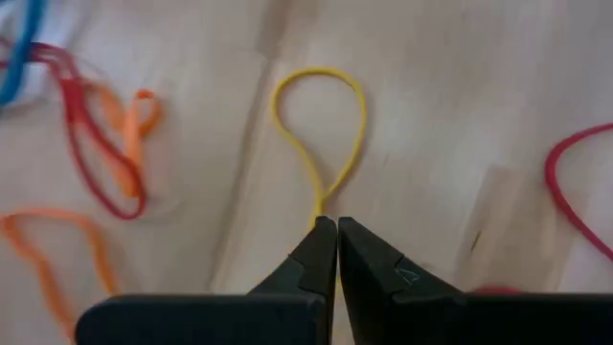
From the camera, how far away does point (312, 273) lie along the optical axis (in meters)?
0.066

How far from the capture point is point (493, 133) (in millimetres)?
130

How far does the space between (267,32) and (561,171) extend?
138 millimetres

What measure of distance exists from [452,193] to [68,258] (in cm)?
17.4

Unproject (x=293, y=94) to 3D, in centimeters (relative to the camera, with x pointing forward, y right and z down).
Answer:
(13.4, -0.7, -3.5)

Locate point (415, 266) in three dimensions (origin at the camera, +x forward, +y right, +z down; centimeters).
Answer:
(6.9, 2.4, 2.0)

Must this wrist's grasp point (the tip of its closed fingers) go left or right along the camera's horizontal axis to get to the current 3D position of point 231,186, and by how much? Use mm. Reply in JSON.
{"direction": "left", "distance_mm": 44}

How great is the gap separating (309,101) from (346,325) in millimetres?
99

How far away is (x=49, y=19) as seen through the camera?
0.455 ft

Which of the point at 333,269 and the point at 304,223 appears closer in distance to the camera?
the point at 333,269

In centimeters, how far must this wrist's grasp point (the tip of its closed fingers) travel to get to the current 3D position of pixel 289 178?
3.6

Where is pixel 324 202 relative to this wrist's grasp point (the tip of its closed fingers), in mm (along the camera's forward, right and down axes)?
(25, -4, -7)

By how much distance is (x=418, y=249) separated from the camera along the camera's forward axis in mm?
133

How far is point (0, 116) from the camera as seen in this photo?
0.141 meters

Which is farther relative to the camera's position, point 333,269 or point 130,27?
point 130,27

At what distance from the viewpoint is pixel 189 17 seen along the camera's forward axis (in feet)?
0.444

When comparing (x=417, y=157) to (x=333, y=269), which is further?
(x=417, y=157)

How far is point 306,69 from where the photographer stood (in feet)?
0.437

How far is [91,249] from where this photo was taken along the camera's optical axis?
0.459ft

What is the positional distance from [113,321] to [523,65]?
0.159 metres

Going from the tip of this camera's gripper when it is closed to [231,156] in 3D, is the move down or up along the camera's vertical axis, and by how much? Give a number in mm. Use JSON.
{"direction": "up", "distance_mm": 27}

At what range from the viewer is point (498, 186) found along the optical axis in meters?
0.130

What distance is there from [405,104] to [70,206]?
0.156m

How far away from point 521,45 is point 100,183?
19.2cm

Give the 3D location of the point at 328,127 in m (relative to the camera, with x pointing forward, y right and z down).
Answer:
(0.134, 0.008, -0.020)
